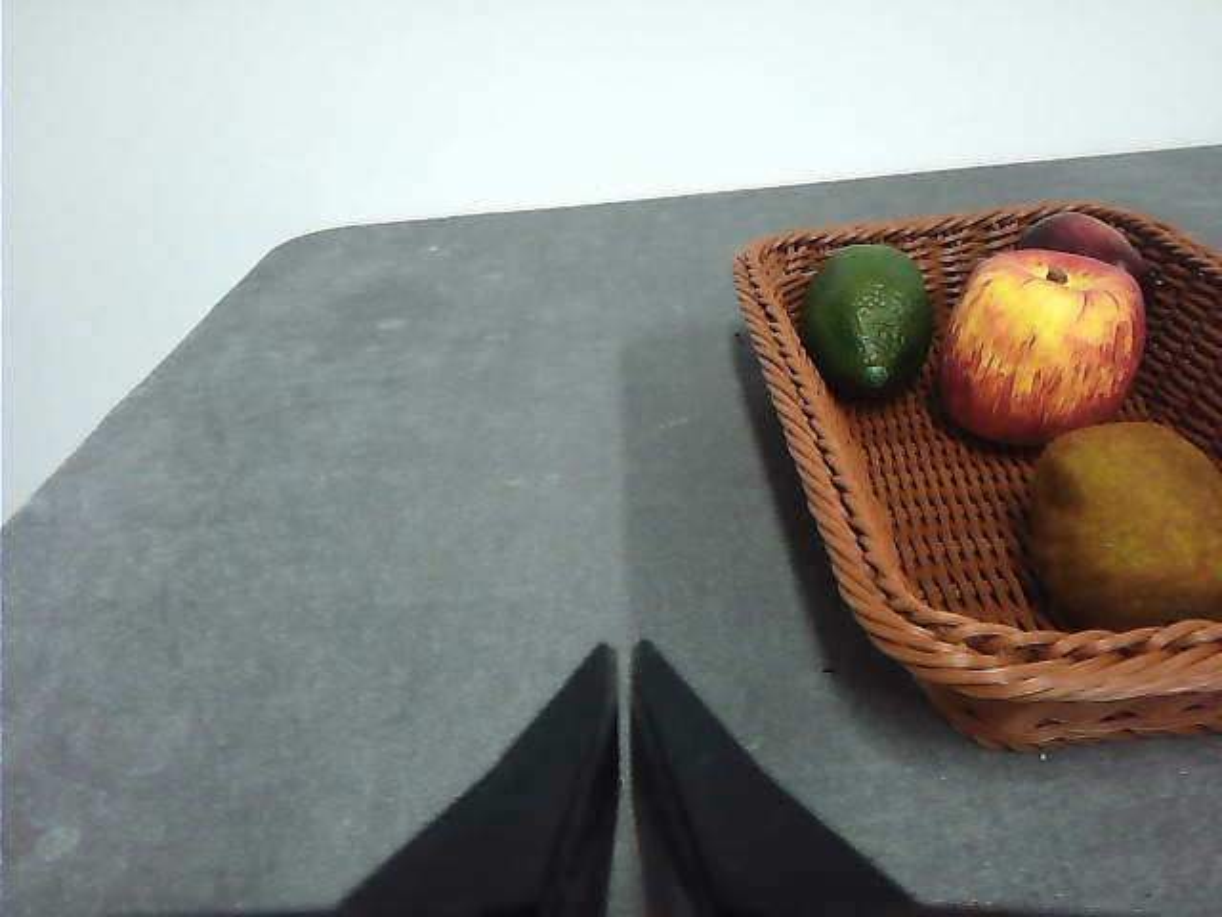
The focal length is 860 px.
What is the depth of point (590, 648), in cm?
28.7
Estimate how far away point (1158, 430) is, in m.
0.265
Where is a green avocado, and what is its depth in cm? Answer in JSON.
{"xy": [867, 319], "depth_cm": 35.6}
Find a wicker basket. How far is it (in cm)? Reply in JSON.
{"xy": [919, 505], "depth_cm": 31.9}
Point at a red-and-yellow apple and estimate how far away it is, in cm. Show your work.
Pixel: (1045, 333)
Endpoints: (1023, 444), (1061, 253)
Size in the image = √((1061 - 1023)² + (444 - 253)²) = 195 px
Physical size ≈ 7.4 cm
Depth = focal length · physical size / size in the image = 860 · 7.4 / 195 = 32.6 cm
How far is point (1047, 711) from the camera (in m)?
0.216
